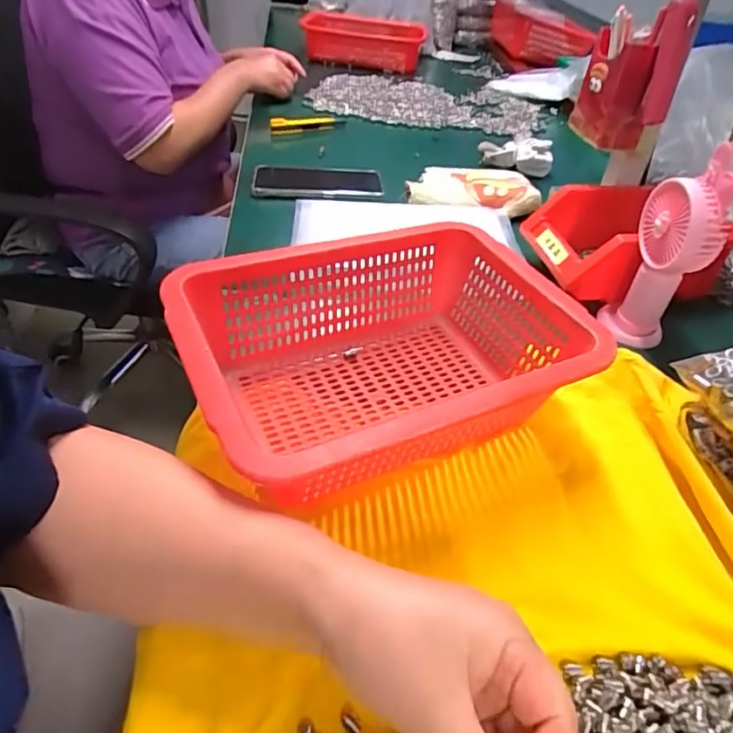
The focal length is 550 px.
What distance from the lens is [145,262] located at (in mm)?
932

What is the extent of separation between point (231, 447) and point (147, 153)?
74.1 cm

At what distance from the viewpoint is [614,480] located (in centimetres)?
39.2

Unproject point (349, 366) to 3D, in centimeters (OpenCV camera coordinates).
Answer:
(-1.3, 0.0, 44.4)

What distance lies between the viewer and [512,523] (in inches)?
13.97

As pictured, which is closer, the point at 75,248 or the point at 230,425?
the point at 230,425

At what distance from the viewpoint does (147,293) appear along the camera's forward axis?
103.2 cm

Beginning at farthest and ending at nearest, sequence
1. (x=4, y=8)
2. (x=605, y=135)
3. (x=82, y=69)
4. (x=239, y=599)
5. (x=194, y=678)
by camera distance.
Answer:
1. (x=4, y=8)
2. (x=82, y=69)
3. (x=605, y=135)
4. (x=194, y=678)
5. (x=239, y=599)

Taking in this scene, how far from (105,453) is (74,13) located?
2.406 feet

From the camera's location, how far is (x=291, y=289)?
41.7 cm

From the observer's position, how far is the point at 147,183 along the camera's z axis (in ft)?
3.314

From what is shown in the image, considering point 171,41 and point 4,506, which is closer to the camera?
point 4,506

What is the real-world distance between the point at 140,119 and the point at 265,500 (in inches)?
29.37

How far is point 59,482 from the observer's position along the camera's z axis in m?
0.277

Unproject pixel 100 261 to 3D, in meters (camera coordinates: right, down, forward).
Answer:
(-0.489, -0.195, 1.020)

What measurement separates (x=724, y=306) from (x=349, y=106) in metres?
0.716

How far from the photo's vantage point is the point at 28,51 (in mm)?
787

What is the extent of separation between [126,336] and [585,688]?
4.451ft

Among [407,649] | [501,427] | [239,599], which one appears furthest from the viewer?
[501,427]

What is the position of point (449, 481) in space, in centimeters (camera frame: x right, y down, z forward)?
(5.7, 7.7, 37.4)

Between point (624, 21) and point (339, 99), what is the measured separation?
2.028 ft

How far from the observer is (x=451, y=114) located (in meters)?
1.011

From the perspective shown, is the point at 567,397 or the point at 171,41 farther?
the point at 171,41
